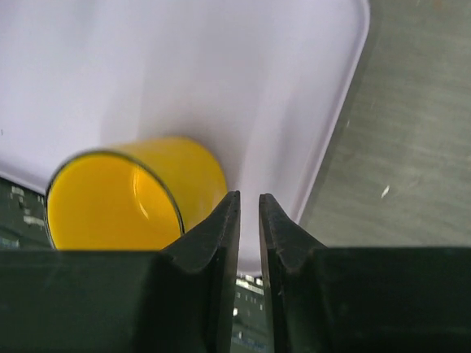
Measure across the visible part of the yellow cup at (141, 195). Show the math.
Physical span ≈ 11.2 cm
Edges: (47, 207), (225, 185)
Span in the image = √((225 − 47)² + (207 − 185)²) = 179 px
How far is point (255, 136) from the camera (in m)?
0.23
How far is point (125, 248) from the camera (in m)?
0.22
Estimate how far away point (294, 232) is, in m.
0.09
